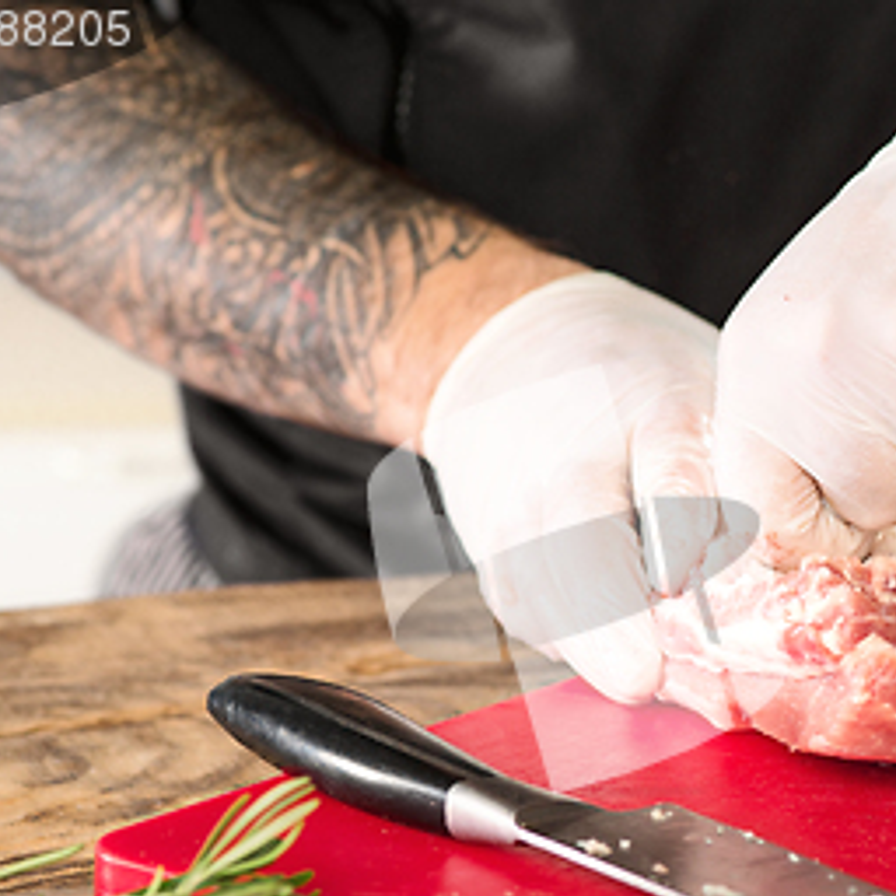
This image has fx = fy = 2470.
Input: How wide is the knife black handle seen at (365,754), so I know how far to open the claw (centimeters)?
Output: 3 cm
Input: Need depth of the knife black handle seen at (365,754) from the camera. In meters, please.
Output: 0.70 m
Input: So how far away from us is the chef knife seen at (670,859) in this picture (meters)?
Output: 0.65 m
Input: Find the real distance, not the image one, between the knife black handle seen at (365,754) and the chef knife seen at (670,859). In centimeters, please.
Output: 10 cm
